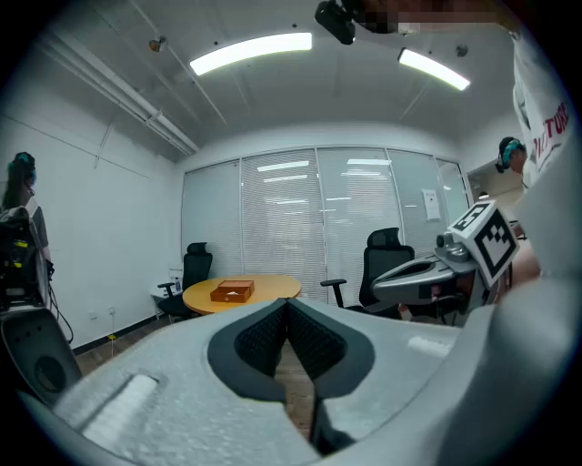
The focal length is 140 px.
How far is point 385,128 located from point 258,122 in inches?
84.81

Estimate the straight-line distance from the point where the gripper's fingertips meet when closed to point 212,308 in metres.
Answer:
0.857

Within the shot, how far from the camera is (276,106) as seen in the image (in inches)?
75.97

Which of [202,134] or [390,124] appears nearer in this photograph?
[390,124]

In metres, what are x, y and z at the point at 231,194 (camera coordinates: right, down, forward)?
(-0.876, -0.550, 1.916)

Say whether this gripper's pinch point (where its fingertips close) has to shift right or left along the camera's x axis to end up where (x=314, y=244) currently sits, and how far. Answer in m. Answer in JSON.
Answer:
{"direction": "right", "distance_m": 0.298}

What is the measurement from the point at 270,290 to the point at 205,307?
0.490 metres

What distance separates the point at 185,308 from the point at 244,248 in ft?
3.422

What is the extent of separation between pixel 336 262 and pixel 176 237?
100.49 inches

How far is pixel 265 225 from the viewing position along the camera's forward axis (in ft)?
5.965

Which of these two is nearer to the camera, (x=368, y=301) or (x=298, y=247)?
(x=368, y=301)

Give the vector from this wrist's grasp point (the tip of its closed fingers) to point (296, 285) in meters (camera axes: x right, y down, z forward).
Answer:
(0.049, 0.418, 1.034)

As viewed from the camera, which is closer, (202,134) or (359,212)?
(359,212)

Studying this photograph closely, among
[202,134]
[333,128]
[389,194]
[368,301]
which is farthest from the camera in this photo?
[202,134]

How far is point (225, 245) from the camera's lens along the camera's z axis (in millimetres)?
1863

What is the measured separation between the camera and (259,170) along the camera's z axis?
1891 mm

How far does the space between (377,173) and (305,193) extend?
3.677ft

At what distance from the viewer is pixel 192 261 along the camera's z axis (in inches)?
66.97

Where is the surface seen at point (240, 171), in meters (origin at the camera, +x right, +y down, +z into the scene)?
(-0.755, -0.906, 1.921)

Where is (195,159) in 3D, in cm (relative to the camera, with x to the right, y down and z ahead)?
(-171.7, -130.3, 204.5)

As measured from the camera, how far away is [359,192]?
171.5 cm

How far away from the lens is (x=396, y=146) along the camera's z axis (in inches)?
66.55

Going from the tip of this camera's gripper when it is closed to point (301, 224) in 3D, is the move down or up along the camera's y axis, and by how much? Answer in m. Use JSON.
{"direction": "up", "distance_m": 0.142}

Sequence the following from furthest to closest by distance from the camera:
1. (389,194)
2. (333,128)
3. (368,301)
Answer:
1. (333,128)
2. (389,194)
3. (368,301)

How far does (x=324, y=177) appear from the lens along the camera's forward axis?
178.0cm

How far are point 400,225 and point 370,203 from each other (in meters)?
0.546

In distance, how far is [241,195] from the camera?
1.890 metres
